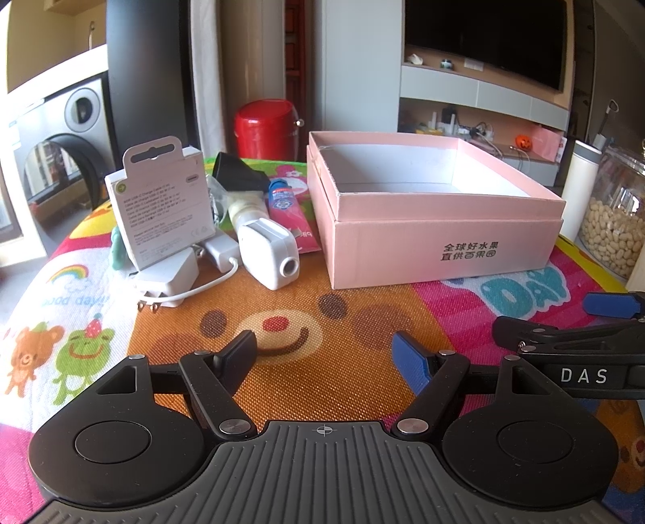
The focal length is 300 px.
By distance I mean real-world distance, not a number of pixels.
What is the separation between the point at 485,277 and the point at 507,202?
2.49 inches

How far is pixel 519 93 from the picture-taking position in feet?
5.195

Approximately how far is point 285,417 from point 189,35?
4.037ft

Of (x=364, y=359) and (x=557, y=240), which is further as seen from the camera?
(x=557, y=240)

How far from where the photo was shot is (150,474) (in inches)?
1.57

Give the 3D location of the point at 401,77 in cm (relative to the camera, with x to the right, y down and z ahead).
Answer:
(44.5, -107.1, 144.0)

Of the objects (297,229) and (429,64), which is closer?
(297,229)

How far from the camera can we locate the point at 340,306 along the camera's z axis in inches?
7.49

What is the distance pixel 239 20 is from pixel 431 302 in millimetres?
1430

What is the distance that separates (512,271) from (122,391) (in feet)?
0.869

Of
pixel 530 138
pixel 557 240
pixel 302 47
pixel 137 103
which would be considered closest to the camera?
pixel 557 240

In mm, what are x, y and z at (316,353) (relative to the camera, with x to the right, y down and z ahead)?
(-4, 48, 160)

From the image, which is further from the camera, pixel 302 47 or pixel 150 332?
pixel 302 47

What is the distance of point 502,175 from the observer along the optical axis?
10.48 inches

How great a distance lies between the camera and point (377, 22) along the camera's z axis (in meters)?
1.220

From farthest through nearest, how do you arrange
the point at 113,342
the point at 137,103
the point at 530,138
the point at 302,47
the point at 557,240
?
1. the point at 530,138
2. the point at 302,47
3. the point at 137,103
4. the point at 557,240
5. the point at 113,342

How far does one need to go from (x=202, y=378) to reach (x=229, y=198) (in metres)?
0.225

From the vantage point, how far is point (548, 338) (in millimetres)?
114

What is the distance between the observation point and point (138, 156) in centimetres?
15.2

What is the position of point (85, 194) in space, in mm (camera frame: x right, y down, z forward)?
(-923, -274, 877)

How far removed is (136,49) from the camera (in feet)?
2.428

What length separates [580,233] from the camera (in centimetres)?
49.0

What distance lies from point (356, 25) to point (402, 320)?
168.3 cm
